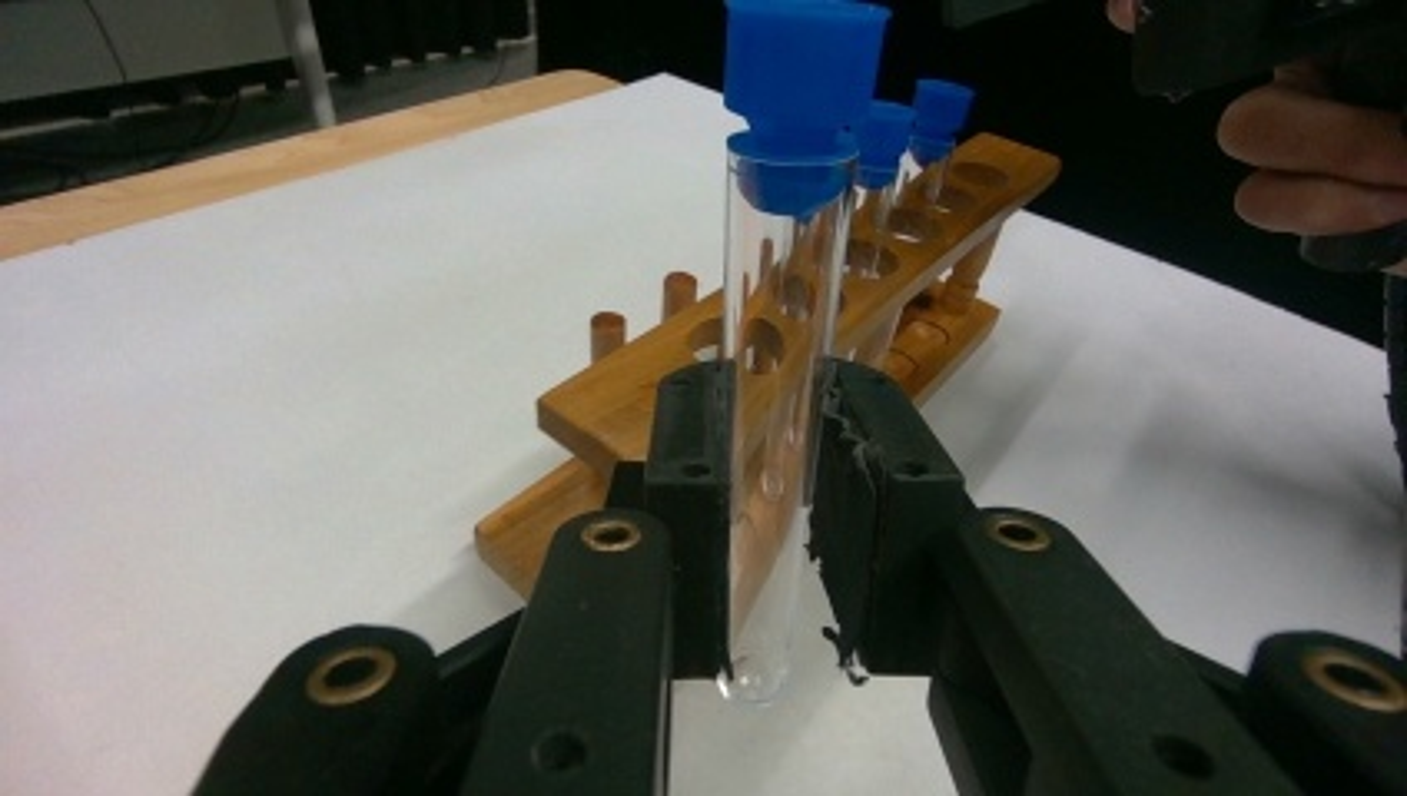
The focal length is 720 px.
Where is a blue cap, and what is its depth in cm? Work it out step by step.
Position in the image: (887, 127)
Endpoints: (873, 185), (889, 104)
Size in the image = sqrt((889 - 873)^2 + (185 - 104)^2) = 83 px
Physical size ≈ 2.1 cm
Depth = focal length * physical size / size in the image = 720 * 2.1 / 83 = 18.2 cm
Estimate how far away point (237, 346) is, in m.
0.279
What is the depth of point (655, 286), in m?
0.341
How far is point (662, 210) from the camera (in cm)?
39.8
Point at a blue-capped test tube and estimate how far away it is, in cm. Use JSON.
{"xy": [804, 44], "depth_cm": 5.9}
